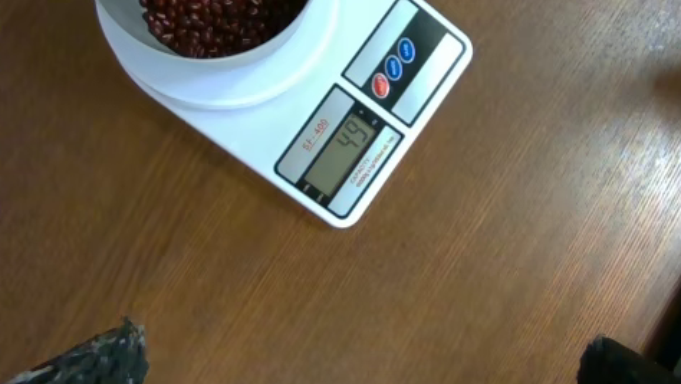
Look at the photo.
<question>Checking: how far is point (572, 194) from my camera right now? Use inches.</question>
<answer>12.5 in</answer>
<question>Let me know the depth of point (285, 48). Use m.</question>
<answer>0.280 m</answer>
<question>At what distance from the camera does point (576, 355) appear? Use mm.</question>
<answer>310 mm</answer>
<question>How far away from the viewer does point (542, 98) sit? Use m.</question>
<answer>0.320 m</answer>
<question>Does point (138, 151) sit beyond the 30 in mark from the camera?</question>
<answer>No</answer>
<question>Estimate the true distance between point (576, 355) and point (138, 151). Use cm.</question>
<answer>32.8 cm</answer>
